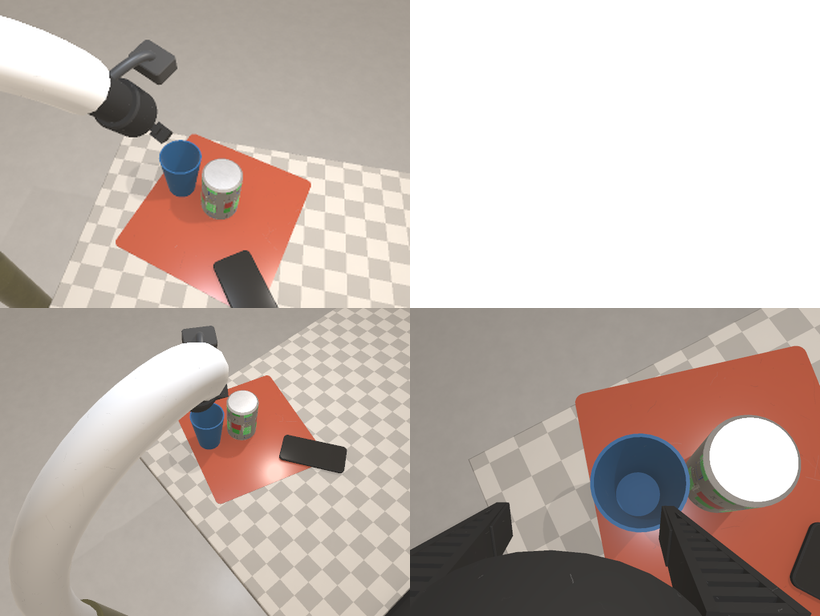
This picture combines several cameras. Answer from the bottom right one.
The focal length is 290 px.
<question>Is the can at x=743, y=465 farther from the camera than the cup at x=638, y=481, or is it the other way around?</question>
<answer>the cup</answer>
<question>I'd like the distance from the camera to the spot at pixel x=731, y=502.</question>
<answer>~8.7 in</answer>
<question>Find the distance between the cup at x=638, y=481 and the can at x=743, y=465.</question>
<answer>~5.2 in</answer>
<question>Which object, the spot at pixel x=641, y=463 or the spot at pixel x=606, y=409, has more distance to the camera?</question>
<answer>the spot at pixel x=606, y=409</answer>
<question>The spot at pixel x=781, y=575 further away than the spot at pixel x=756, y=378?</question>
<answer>no</answer>
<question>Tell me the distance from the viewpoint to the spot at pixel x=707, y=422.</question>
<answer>~13.4 in</answer>
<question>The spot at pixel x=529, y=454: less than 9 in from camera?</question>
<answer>no</answer>
